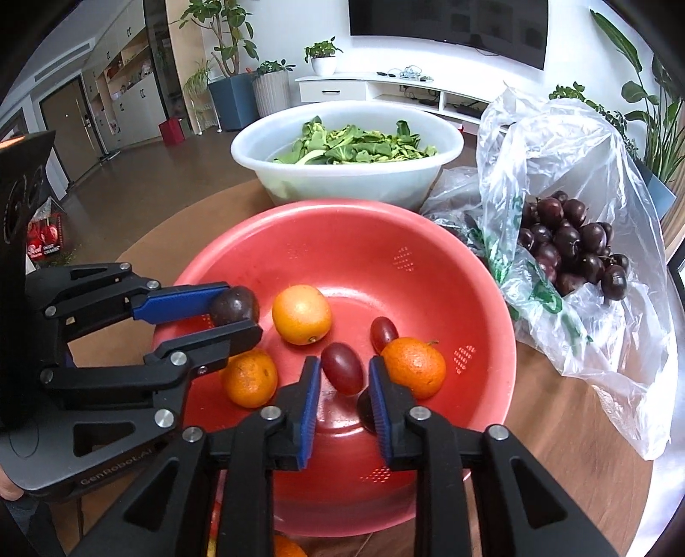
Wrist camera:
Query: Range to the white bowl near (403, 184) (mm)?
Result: 191 millimetres
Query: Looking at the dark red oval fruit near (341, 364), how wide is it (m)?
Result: 0.018 metres
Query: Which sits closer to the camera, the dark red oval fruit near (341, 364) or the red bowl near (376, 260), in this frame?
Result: the dark red oval fruit
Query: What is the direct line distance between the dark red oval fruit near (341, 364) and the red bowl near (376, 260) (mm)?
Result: 92 millimetres
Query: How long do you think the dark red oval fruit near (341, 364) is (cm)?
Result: 2.8 centimetres
